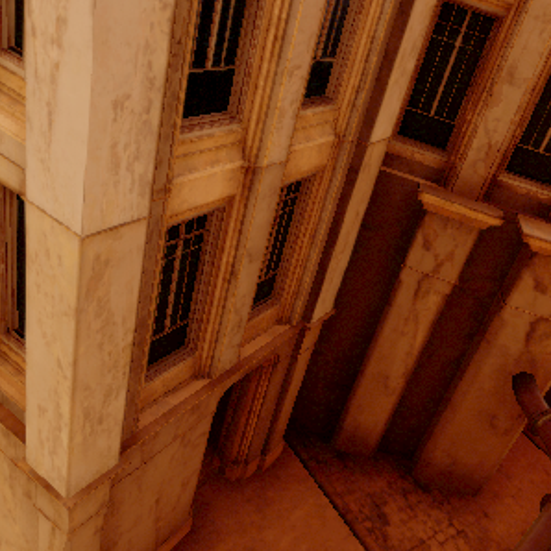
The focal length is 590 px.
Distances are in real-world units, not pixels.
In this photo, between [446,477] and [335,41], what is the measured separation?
11.1 m

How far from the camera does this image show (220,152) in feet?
24.3

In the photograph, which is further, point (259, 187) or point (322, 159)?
point (322, 159)

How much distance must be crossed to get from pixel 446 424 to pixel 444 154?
6487mm

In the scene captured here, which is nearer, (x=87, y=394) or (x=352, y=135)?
(x=87, y=394)

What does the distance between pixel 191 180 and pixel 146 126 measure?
5.10 ft

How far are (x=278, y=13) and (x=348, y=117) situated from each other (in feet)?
9.12

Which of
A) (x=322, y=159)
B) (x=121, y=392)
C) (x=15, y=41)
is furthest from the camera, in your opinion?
(x=322, y=159)

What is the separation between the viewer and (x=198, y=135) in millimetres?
6967

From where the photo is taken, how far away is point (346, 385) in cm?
1459

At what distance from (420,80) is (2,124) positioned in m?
7.31

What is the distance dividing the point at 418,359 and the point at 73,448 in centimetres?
830

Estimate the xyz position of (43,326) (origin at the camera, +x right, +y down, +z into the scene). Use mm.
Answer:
(-2409, 540, 6633)

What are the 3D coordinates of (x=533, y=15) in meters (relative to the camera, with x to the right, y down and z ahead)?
(4.32, -4.33, 9.40)

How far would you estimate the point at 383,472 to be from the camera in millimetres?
14941

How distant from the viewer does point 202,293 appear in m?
8.91

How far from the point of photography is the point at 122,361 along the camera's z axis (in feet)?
23.6

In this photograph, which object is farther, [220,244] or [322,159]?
[322,159]

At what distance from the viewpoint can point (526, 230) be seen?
10.6 metres

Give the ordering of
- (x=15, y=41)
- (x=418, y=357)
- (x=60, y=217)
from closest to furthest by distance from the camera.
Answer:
(x=60, y=217), (x=15, y=41), (x=418, y=357)

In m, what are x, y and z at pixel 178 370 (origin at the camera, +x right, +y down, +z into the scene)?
(-1.44, 1.47, 9.38)

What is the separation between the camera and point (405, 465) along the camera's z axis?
15.3 m

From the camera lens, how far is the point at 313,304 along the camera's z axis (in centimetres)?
1145
